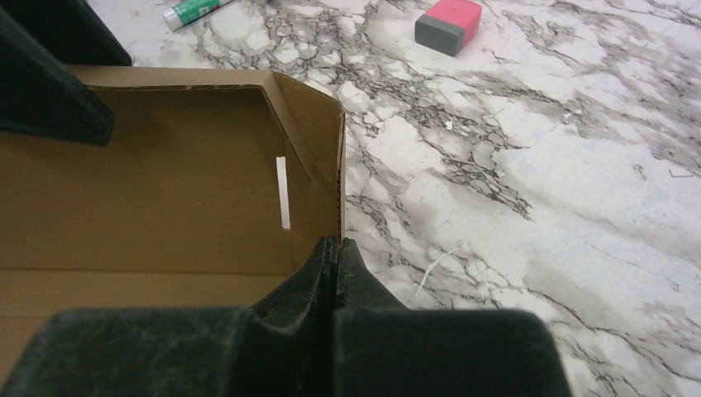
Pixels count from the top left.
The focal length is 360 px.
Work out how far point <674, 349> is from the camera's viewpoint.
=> Around 18.0 cm
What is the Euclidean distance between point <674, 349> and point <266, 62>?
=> Around 35.7 cm
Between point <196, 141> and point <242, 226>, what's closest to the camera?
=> Point <196, 141>
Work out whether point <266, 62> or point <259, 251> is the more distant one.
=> Point <266, 62>
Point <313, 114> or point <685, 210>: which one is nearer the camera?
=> Point <313, 114>
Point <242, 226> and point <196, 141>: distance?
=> Around 4.9 cm
